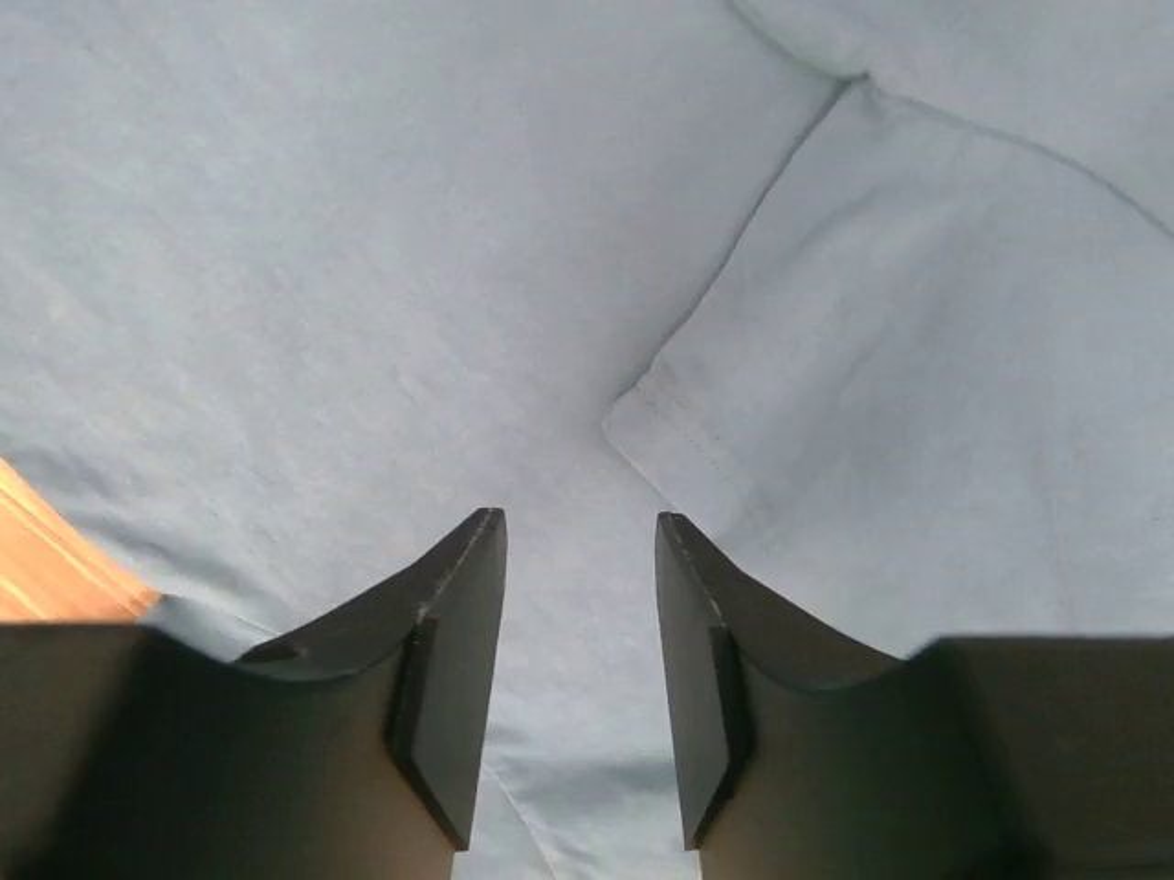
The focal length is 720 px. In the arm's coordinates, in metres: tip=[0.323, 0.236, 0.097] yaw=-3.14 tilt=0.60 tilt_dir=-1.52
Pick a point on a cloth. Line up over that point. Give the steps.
Cloth: at (349, 257)
Going straight down, the gripper lands at: (588, 427)
Error right in the picture ≈ -0.072 m
Error up in the picture ≈ 0.052 m
Picture right, in the arm's axes = (cos(yaw), sin(yaw)) = (cos(-3.14), sin(-3.14)) = (-1.000, -0.002)
Picture up, in the arm's axes = (-sin(yaw), cos(yaw)) = (0.002, -1.000)
Move = error right · picture right + error up · picture up = -0.072 · (-1.000, -0.002) + 0.052 · (0.002, -1.000) = (0.072, -0.052) m
Goal = tip + move = (0.323, 0.236) + (0.072, -0.052) = (0.395, 0.184) m
Length of the move = √(0.072² + (-0.052)²) = 0.089 m
Lined up before moving (within 0.02 m)? 0.089 ≥ 0.02, so no
